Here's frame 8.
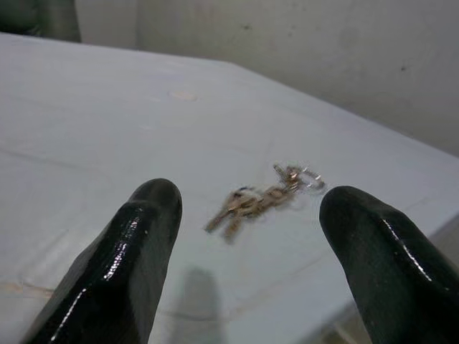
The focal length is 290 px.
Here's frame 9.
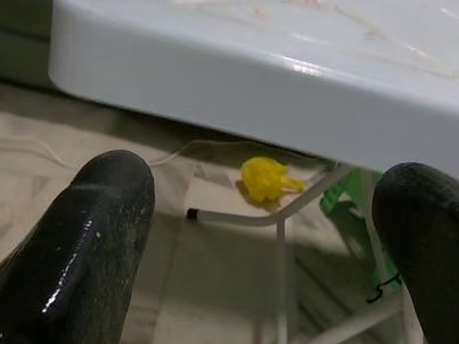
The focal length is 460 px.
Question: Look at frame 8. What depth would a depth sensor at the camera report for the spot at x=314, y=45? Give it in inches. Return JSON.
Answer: {"answer_in": 35.1}

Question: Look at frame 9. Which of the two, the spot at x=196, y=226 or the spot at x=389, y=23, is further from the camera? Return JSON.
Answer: {"answer": "spot at x=196, y=226"}

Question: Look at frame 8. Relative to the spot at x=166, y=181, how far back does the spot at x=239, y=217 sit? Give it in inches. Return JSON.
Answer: {"answer_in": 5.0}

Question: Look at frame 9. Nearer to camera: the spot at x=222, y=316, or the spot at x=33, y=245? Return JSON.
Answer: {"answer": "spot at x=33, y=245"}

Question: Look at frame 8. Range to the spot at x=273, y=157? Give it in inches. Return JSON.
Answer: {"answer_in": 13.2}

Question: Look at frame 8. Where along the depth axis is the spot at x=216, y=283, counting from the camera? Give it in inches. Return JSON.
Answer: {"answer_in": 6.6}

